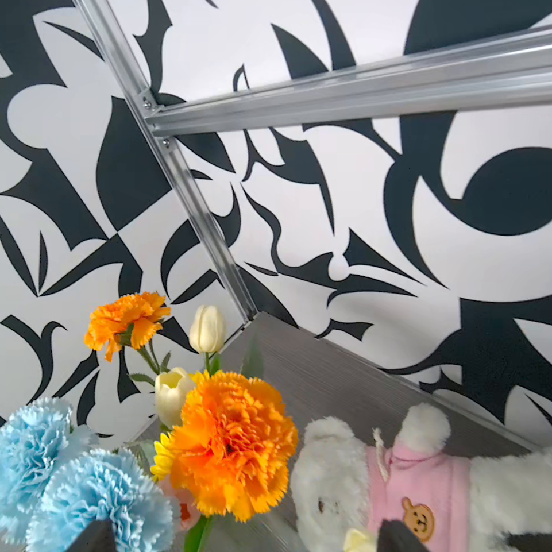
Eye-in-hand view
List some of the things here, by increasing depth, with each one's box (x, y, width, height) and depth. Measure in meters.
- orange carnation flower: [152, 372, 146, 150]; 0.210 m
- white tulip: [155, 368, 40, 59]; 0.274 m
- orange carnation flower: [84, 293, 87, 69]; 0.342 m
- white tulip: [188, 305, 38, 49]; 0.361 m

